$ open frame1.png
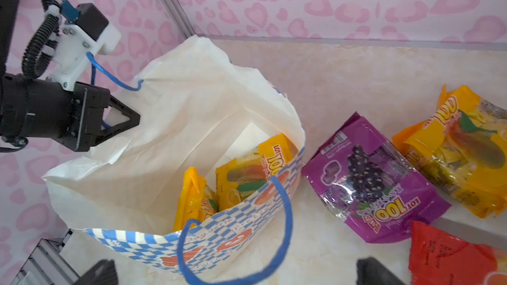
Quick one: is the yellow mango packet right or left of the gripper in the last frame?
Right
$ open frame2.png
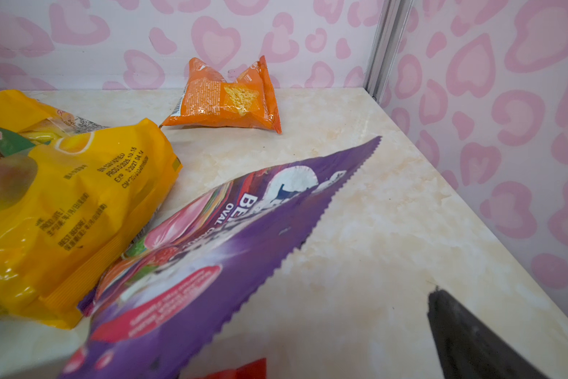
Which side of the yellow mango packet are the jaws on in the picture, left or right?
Right
